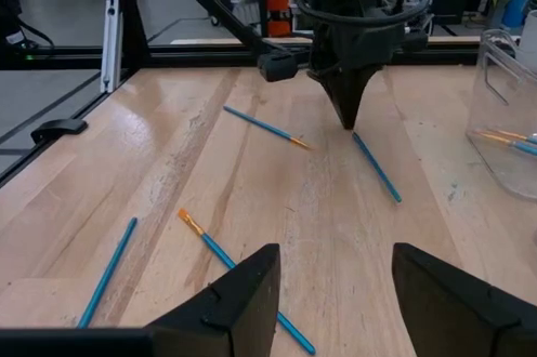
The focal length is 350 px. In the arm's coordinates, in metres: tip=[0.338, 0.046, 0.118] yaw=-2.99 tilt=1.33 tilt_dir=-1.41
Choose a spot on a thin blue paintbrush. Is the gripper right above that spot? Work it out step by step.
Thin blue paintbrush: pixel (87, 317)
Where the gripper would land: below the picture
Offset right in the picture ~ -0.156 m
Offset up in the picture ~ 0.062 m
Picture right, in the arm's axes = (cos(yaw), sin(yaw)) = (cos(-2.99), sin(-2.99)) = (-0.989, -0.151)
Picture up, in the arm's axes = (-sin(yaw), cos(yaw)) = (0.151, -0.989)
Move = offset right * picture right + offset up * picture up = -0.156 * (-0.989, -0.151) + 0.062 * (0.151, -0.989) = (0.164, -0.038) m
New position = tip + move = (0.338, 0.046) + (0.164, -0.038) = (0.502, 0.008) m
Distance to move = sqrt(0.164**2 + (-0.038)**2) = 0.168 m
Lined up (within 0.02 m)? 0.168 >= 0.02, so no
